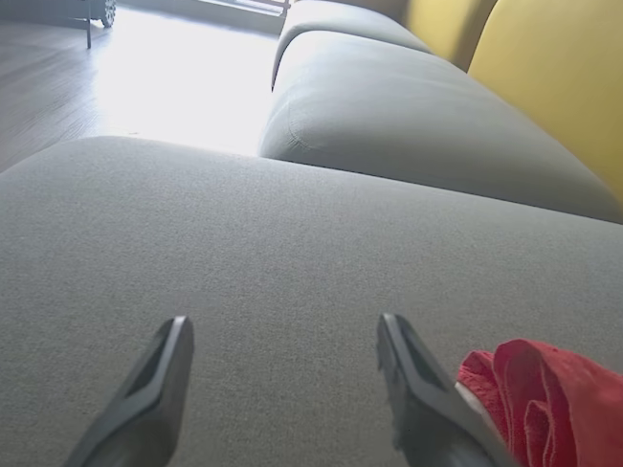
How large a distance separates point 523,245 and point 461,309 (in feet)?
0.43

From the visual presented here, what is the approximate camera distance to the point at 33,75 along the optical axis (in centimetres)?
166.7

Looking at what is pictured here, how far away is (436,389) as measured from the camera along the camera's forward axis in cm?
7.8

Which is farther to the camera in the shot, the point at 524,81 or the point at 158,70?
the point at 158,70

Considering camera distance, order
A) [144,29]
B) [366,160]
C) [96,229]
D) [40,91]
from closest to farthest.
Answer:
[96,229]
[366,160]
[40,91]
[144,29]

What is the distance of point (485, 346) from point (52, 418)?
0.24 m

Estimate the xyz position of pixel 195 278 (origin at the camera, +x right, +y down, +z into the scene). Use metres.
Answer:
(-0.072, 0.028, 0.286)

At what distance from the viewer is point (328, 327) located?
0.885 ft

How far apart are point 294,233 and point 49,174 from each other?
0.22 m

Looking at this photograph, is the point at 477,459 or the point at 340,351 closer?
the point at 477,459

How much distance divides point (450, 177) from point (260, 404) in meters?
0.55

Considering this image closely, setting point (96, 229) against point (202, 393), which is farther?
point (96, 229)

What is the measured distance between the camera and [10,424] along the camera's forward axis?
0.19 meters

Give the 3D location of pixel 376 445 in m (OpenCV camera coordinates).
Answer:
(0.030, 0.100, 0.216)

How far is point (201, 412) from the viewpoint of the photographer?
0.692ft

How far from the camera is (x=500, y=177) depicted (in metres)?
0.71

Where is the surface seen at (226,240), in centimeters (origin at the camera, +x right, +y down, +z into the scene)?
(-6.0, 0.5, 32.6)

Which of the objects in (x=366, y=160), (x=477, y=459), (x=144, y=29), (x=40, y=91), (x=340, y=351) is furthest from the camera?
(x=144, y=29)

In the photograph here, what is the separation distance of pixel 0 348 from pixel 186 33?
2816 mm

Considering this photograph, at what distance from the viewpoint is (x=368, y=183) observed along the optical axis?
467 mm

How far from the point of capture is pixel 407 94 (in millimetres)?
895

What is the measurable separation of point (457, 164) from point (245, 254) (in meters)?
0.48

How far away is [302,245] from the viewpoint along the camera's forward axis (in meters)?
0.34
